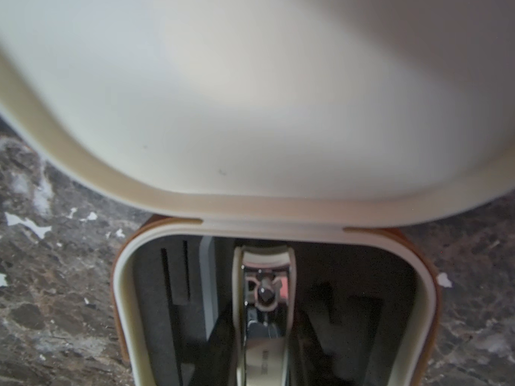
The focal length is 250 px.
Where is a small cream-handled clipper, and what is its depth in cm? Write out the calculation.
Pixel: (263, 269)
Edges: (233, 323), (292, 323)
Size in pixels = 292 - 233 = 59 px
True size ~ 1.8 cm
Depth = focal length * true size / size in pixels = 250 * 1.8 / 59 = 7.6 cm
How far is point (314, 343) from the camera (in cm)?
7.1
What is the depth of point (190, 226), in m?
0.077
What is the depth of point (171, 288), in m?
0.091
